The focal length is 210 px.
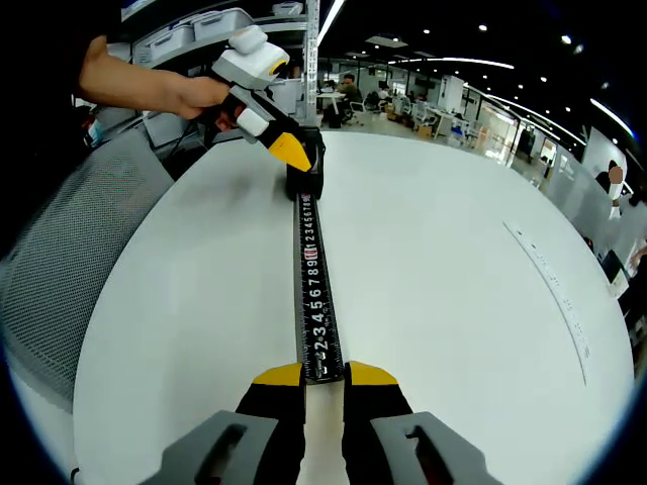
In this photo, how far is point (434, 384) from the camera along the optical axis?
0.117 metres

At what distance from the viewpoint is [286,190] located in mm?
276

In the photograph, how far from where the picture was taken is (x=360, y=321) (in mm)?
152

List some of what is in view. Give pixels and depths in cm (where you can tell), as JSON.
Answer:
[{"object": "blade", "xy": [312, 293], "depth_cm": 15.2}, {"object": "case", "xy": [306, 173], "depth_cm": 23.5}, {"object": "mesh chair", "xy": [61, 263]}]

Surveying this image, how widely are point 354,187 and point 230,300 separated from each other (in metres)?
0.223

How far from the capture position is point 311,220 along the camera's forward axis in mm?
212

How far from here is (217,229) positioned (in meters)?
0.222

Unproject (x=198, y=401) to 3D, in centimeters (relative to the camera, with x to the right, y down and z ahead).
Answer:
(-8.6, 9.7, 10.1)

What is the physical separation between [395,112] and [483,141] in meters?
2.278

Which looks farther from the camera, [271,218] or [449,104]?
[449,104]

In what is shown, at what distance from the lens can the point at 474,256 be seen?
0.671ft

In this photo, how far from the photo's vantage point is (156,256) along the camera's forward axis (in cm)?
19.0

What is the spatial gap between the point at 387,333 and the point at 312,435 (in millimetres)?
89

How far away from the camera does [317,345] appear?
11.8cm

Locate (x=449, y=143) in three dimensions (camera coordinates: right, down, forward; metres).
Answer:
(2.519, -2.331, 3.402)

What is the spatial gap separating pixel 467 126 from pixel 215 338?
5.569 metres

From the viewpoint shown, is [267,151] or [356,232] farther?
[267,151]

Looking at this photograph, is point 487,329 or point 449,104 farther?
point 449,104
